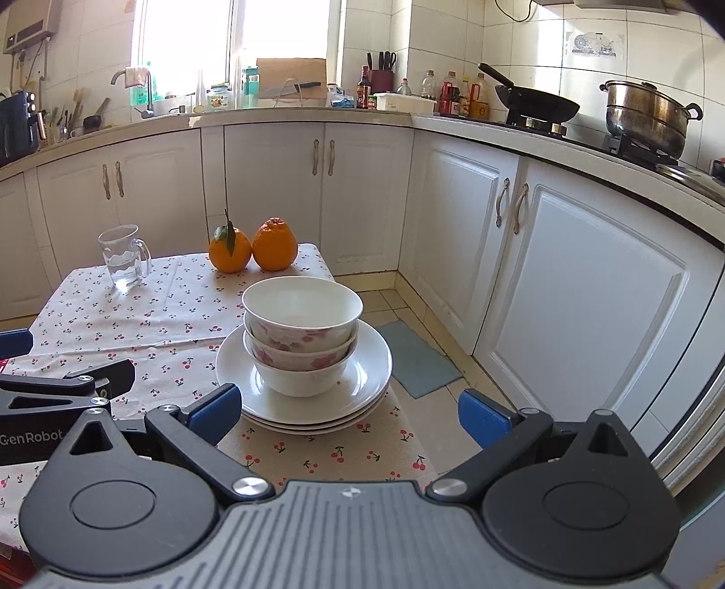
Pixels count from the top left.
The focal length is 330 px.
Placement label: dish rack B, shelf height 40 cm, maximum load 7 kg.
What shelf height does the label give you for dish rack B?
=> The label gives a shelf height of 40 cm.
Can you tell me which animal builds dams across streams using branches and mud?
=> The beaver
Need depth of the green mat seen at column 417, row 358 from the camera.
=> 123.6 centimetres
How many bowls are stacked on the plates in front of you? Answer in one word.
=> Three
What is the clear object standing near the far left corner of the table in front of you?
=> It is a glass jug with a handle.
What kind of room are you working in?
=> A kitchen
Distance of pixel column 452, row 262 from the lens?
=> 116.7 centimetres
